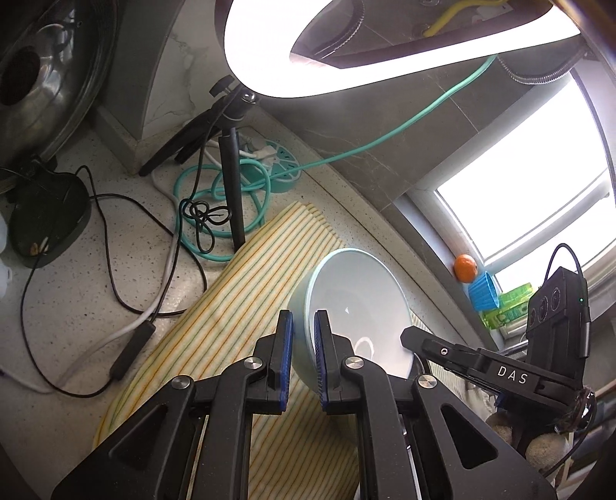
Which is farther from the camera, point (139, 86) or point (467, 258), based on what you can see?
point (467, 258)

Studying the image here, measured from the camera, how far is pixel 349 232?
0.473 meters

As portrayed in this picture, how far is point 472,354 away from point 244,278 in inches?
8.78

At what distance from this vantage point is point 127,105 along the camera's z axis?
199 mm

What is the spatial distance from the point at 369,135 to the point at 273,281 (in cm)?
32.9

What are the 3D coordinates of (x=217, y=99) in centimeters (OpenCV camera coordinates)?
(-14.1, -25.3, 30.4)

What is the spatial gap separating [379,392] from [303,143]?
48.1 cm

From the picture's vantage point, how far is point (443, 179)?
0.491 metres

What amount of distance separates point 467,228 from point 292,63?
65.4 centimetres

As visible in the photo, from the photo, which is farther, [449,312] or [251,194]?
[449,312]

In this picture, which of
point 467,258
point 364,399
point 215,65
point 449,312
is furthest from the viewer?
point 449,312

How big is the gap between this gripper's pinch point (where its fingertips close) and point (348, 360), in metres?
0.054

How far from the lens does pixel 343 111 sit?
387mm

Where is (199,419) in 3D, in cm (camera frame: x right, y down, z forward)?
(-3.7, 5.8, 6.2)

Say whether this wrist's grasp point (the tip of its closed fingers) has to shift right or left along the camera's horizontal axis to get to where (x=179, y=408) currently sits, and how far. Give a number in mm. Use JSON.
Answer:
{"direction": "left", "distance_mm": 38}

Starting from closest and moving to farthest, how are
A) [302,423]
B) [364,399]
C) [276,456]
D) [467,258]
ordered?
[364,399] < [276,456] < [302,423] < [467,258]

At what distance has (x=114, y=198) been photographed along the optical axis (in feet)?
0.740

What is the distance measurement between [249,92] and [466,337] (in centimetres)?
79.8

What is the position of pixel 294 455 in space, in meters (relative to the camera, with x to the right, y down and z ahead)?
(-0.010, 0.213, 0.182)

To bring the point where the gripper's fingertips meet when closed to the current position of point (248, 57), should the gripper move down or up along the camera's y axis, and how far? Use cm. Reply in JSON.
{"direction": "up", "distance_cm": 12.7}

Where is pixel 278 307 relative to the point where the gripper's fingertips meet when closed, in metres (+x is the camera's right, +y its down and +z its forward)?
(-0.028, 0.025, 0.131)

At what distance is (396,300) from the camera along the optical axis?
18.1 centimetres

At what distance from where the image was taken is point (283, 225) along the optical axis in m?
0.317

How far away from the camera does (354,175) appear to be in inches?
18.27

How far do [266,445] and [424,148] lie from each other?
0.505 m

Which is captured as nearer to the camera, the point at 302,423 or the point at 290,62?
the point at 290,62

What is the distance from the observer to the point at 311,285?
126 mm
